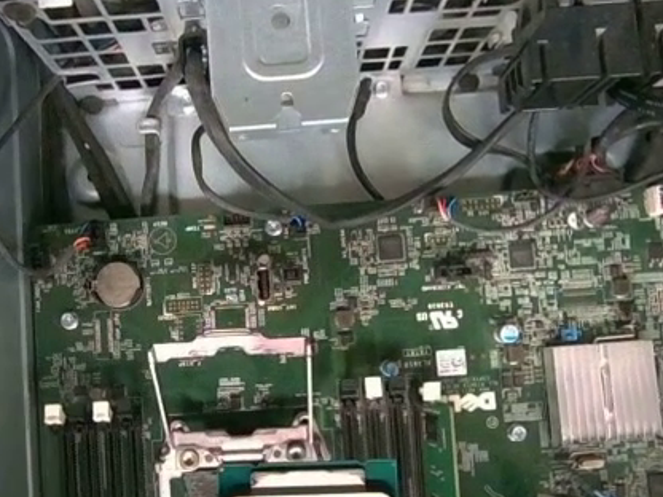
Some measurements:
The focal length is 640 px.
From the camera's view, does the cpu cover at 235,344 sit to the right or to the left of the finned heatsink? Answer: left
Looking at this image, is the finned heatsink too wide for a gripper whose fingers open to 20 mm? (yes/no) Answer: yes
